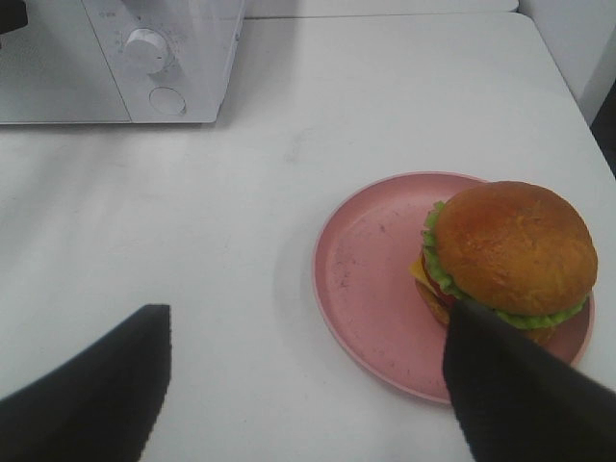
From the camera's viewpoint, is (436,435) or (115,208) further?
(115,208)

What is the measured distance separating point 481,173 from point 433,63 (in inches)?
7.80

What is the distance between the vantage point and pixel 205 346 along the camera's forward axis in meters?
0.374

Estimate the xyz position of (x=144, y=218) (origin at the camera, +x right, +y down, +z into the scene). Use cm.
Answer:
(-15.6, 0.7, 46.2)

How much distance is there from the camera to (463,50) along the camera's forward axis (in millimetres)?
625

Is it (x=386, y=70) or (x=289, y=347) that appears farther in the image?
(x=386, y=70)

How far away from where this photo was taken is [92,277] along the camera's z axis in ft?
1.379

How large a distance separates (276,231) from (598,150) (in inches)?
13.42

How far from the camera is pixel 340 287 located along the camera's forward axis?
39.1cm

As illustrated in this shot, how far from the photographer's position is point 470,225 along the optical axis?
1.011 feet

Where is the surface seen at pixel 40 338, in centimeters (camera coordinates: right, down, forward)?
(-21.2, 10.0, 38.6)

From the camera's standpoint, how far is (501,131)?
52.1 centimetres

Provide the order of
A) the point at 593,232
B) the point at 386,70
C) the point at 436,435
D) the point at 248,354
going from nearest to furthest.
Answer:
the point at 436,435 → the point at 248,354 → the point at 593,232 → the point at 386,70

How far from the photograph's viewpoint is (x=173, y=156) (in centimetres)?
51.8

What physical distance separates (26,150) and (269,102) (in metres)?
0.274

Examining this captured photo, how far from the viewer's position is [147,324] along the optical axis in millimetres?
102

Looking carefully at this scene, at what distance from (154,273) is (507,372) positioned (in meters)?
0.373
